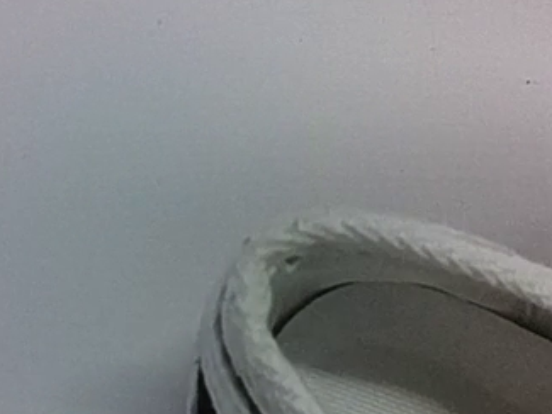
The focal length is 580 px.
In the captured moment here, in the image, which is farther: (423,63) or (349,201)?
(423,63)

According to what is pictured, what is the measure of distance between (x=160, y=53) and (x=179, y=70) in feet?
0.047

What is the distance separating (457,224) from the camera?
165 mm

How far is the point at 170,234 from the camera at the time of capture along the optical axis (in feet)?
0.587

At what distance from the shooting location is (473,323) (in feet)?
0.496

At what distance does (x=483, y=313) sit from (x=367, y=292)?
3.3 centimetres

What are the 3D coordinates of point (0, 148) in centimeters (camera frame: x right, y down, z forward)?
(-10.9, -2.5, 21.2)

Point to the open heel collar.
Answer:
(432,292)

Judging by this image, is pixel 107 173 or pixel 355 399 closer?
pixel 355 399

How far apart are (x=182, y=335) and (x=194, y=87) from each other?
0.308 ft

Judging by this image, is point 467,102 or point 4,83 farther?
point 4,83

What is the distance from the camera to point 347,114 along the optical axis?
0.630ft

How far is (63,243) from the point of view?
0.604ft

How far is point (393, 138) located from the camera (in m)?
0.185

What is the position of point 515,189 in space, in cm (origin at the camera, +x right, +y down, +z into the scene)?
(7.4, -0.7, 16.9)

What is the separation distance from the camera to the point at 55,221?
7.44 inches

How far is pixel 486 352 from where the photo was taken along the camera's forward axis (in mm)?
146

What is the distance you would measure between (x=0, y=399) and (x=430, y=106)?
0.554 ft
